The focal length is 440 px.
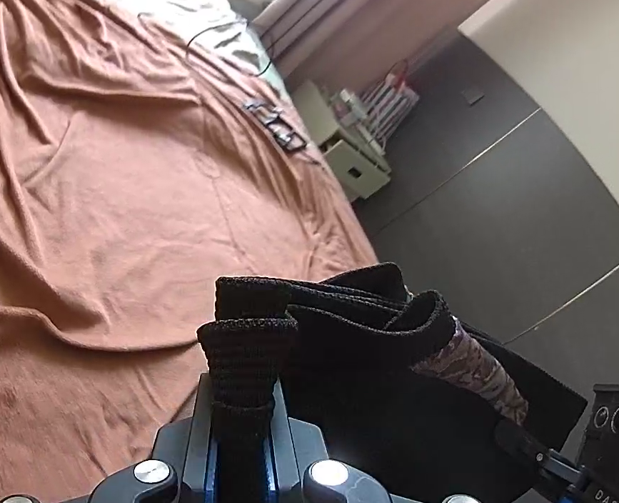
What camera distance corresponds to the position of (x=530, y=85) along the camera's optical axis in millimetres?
1643

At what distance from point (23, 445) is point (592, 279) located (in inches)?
65.90

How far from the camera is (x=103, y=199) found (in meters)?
0.451

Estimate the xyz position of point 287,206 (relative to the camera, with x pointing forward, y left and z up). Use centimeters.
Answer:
(79.7, 3.9, 8.2)

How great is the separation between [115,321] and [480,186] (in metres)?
1.630

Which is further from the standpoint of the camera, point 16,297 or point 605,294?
point 605,294

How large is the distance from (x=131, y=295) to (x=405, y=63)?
71.22 inches

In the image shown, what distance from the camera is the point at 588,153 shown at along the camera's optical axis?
1.459m

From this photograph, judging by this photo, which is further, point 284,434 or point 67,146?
point 67,146

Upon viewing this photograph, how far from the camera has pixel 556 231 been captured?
147.9cm

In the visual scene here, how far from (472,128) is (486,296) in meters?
0.714

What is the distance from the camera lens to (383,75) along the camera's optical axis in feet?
6.059

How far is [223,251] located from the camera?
22.61 inches

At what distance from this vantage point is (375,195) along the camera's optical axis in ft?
6.412

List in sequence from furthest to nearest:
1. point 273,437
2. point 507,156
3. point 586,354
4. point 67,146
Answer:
point 507,156 → point 586,354 → point 67,146 → point 273,437

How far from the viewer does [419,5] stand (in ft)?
5.252

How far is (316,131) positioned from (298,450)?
1656 millimetres

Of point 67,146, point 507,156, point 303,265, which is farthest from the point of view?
point 507,156

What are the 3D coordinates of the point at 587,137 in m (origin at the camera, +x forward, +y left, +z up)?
(1.469, -1.136, 0.457)

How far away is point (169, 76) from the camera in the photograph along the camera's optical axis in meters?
0.679

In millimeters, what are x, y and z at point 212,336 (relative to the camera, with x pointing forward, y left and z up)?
(90, 20, -18)

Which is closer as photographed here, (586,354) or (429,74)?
(586,354)

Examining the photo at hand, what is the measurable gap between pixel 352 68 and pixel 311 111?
0.298 m
